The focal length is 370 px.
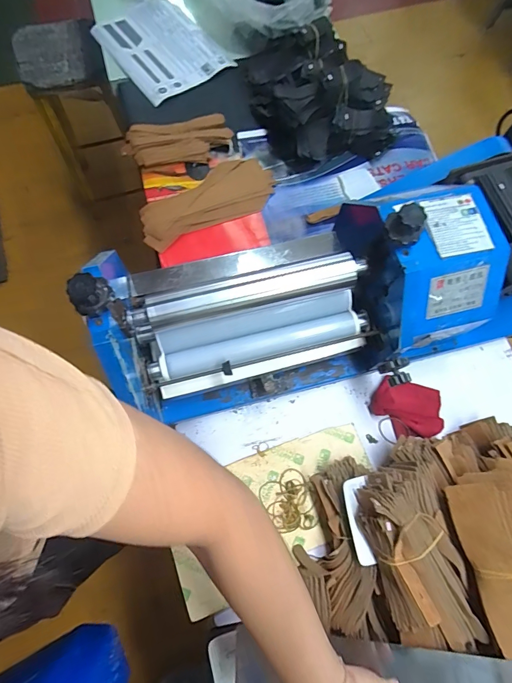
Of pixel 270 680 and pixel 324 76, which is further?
pixel 324 76

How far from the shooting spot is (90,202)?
149.2 centimetres

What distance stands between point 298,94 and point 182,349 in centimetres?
53.9

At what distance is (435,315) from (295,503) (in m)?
0.33

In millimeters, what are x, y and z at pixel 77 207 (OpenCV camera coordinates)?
(-727, -543, 1517)

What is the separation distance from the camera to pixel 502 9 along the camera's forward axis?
1804 mm

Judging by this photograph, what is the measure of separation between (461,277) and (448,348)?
18.3cm

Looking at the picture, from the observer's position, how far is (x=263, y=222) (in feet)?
2.31

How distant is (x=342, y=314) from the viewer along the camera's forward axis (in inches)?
20.96

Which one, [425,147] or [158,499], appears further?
[425,147]

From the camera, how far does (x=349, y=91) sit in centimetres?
67.7

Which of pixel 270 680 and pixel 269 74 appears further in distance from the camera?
pixel 269 74

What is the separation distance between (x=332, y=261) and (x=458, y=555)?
0.39 metres

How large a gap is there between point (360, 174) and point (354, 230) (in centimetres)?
21.8

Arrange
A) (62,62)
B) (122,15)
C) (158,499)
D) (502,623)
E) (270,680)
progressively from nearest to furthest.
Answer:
(158,499)
(502,623)
(270,680)
(122,15)
(62,62)

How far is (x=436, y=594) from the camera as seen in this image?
434 millimetres

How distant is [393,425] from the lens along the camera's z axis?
0.59 metres

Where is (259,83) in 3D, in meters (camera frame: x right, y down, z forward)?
(0.007, -0.534, 0.774)

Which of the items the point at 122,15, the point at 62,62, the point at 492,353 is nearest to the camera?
the point at 492,353

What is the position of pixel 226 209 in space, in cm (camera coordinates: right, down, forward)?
(-5.4, -24.2, 68.4)

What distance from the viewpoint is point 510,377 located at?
2.038 ft

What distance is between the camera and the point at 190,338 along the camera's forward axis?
1.655ft

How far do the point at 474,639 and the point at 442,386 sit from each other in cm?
33.3
